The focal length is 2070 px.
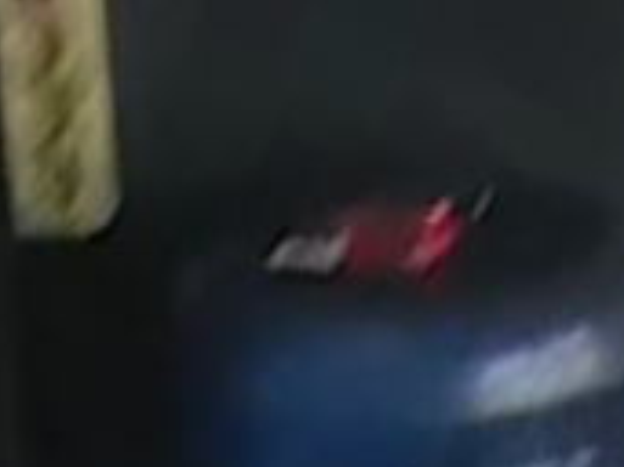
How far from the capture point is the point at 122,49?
4.016ft

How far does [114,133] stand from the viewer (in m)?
1.237

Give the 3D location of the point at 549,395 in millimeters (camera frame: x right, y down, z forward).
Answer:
(106, 73, 936)

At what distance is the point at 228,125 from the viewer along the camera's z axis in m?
1.250

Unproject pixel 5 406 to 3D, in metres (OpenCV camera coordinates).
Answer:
(-0.190, 0.108, 1.278)

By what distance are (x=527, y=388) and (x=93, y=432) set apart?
1.403ft

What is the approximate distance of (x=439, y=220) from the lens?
3.415ft

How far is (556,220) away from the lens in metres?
1.172

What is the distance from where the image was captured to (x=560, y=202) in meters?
1.178

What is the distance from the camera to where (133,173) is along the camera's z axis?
1250 mm

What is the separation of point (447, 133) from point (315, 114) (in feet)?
0.317

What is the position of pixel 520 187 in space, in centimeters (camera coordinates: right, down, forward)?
(11.7, -2.5, 118.2)

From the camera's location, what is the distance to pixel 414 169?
119.4 cm

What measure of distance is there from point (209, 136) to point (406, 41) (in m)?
0.135

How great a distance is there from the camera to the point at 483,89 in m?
1.222
